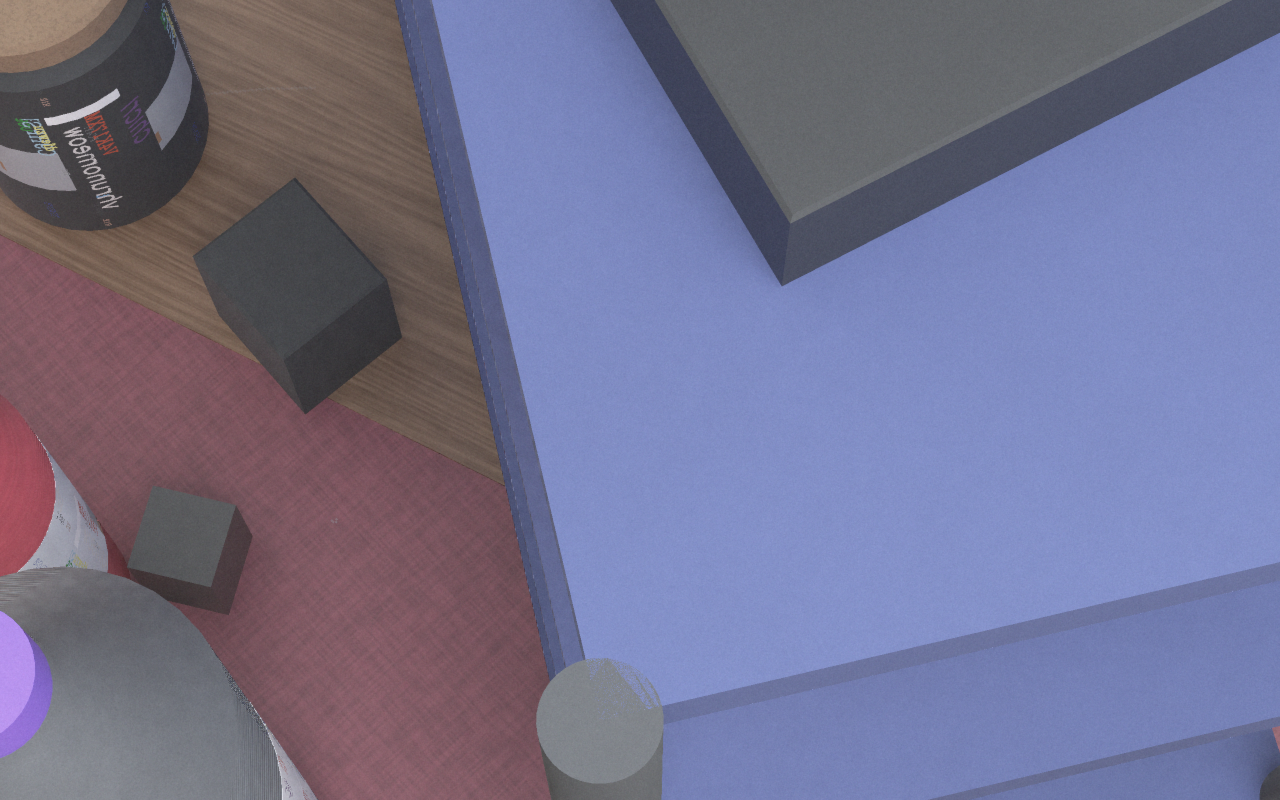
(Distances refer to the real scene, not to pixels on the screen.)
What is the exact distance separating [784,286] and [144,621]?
0.827ft

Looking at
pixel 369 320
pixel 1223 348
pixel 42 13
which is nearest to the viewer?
pixel 1223 348

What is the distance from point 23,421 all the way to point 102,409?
0.148 metres

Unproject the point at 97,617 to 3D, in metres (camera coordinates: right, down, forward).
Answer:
(-0.122, 0.049, 0.573)

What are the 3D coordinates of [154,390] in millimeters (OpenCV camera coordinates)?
(-165, -3, 866)

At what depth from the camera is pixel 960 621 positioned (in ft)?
1.204

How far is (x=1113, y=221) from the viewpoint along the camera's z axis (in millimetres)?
387

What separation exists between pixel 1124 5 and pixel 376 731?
51.1 cm

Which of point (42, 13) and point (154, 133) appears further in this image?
point (154, 133)

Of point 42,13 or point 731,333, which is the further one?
point 42,13

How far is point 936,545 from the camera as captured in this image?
371 mm

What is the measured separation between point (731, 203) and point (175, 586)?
0.468m

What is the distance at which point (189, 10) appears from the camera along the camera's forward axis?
912 mm

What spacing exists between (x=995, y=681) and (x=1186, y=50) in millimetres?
173

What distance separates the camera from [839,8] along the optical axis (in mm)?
370

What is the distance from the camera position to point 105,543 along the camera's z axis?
2.643 feet

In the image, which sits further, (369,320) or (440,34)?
(369,320)

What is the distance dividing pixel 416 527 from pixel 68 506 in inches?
5.40

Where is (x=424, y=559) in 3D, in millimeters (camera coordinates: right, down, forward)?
(-72, 53, 846)

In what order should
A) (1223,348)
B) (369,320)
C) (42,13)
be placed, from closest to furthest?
(1223,348) < (42,13) < (369,320)

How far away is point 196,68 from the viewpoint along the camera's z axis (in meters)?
0.904

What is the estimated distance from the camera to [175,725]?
1.879ft

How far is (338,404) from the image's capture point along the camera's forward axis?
0.864 metres
